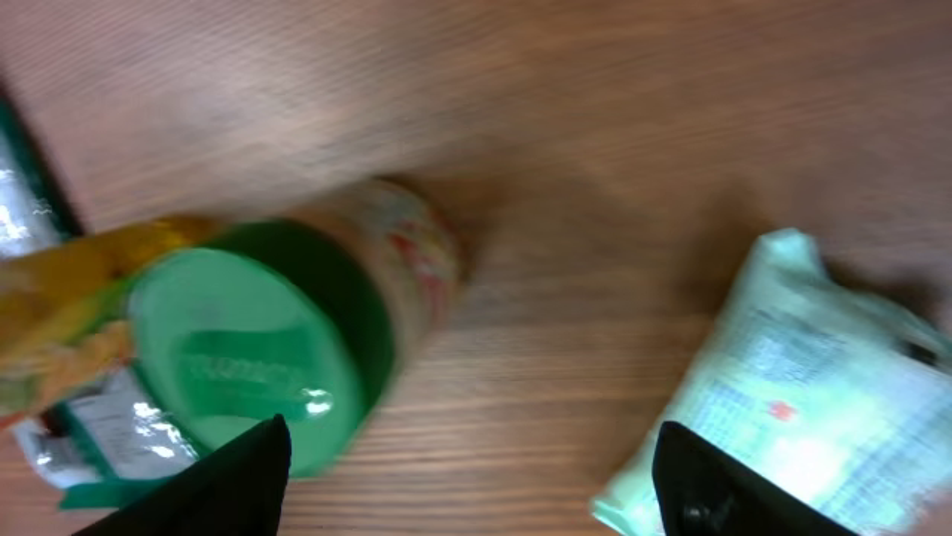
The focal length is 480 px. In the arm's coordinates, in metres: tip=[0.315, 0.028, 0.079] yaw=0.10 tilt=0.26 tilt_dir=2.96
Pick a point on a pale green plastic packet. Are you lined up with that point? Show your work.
Pale green plastic packet: at (808, 395)
Spot straight below the gripper: (534, 280)
Offset right in the picture ≈ 0.083 m
Offset up in the picture ≈ -0.015 m
Picture right, in the arm's axes = (cos(yaw), sin(yaw)) = (cos(0.10), sin(0.10)) = (0.995, 0.100)
Picture up, in the arm's axes = (-sin(yaw), cos(yaw)) = (-0.100, 0.995)
Move = offset right × picture right + offset up × picture up = 0.083 × (0.995, 0.100) + (-0.015) × (-0.100, 0.995) = (0.084, -0.007) m
Target = tip + move = (0.315, 0.028) + (0.084, -0.007) = (0.399, 0.021) m
Distance to move = √(0.084² + (-0.007)²) = 0.084 m
Lined up (within 0.02 m)? 0.084 ≥ 0.02, so no
